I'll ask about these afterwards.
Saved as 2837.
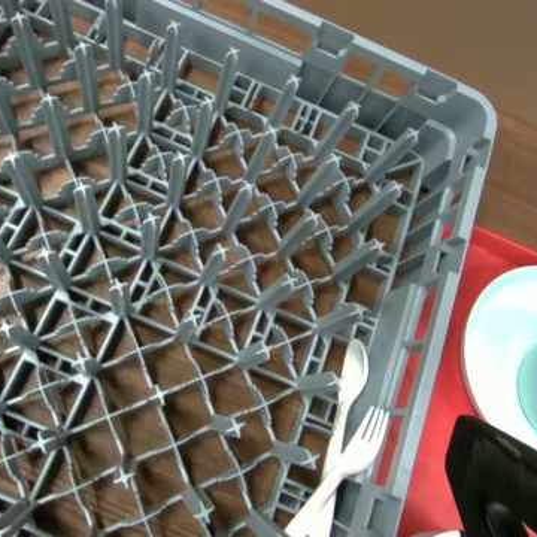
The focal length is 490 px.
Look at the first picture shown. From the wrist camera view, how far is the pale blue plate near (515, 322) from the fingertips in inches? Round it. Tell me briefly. 18 in, roughly.
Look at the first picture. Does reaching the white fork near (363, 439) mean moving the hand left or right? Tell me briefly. From what I can see, right.
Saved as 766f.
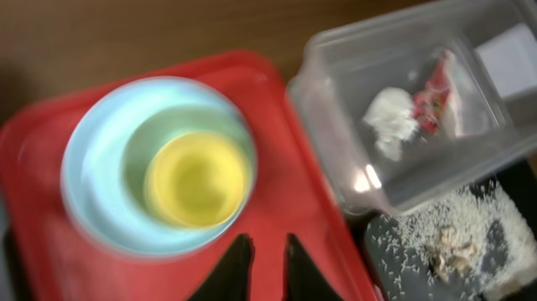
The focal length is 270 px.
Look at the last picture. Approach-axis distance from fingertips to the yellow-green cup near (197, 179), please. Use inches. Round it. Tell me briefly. 4 in in the pointing direction.
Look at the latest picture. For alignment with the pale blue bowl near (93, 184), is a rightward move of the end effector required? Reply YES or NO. NO
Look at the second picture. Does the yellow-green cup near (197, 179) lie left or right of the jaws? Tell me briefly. The answer is left.
